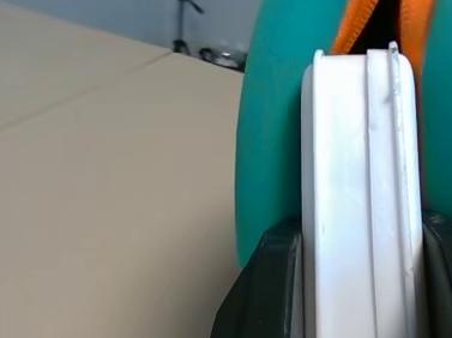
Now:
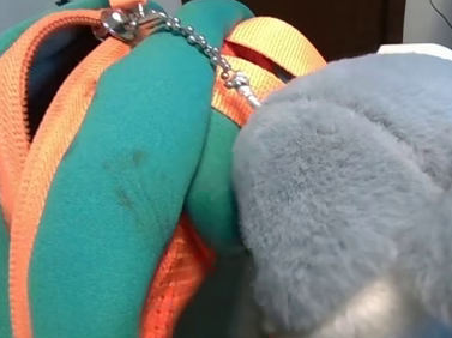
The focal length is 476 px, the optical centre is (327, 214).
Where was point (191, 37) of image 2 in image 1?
out of view
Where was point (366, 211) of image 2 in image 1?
out of view
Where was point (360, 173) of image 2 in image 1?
out of view
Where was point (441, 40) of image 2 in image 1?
out of view
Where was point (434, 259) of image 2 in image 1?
out of view
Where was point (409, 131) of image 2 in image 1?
out of view
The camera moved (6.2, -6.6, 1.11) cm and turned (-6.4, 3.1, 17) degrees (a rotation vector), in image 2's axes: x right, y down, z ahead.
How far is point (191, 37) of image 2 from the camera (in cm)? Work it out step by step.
Same point in image 1: out of view, so can't triangulate
Estimated depth ~ 12.5 cm
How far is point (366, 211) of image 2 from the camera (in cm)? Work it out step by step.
Same point in image 1: out of view, so can't triangulate
Estimated depth ~ 8.6 cm
